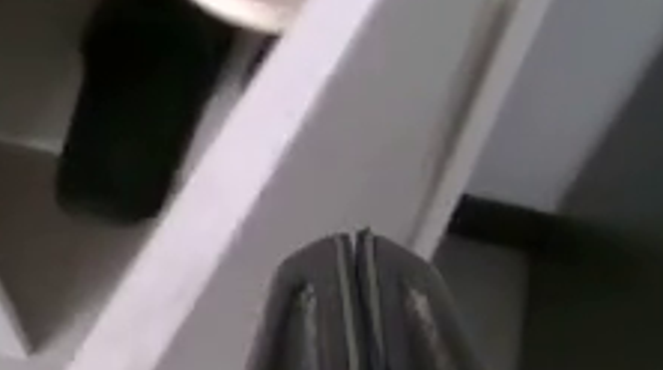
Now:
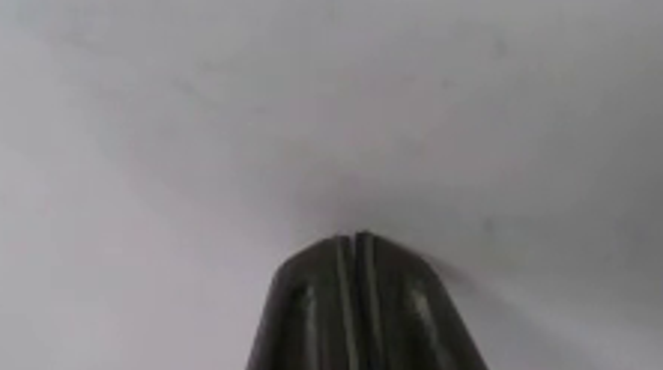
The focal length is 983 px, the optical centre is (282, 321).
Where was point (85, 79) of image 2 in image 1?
out of view
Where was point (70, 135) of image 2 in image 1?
out of view
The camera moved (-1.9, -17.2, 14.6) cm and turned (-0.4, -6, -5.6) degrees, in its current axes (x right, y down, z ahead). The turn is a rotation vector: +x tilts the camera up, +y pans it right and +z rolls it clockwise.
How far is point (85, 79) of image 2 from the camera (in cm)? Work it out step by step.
Same point in image 1: out of view, so can't triangulate
Depth ≈ 13.1 cm
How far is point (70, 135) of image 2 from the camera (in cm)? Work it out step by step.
Same point in image 1: out of view, so can't triangulate
Depth ≈ 14.7 cm
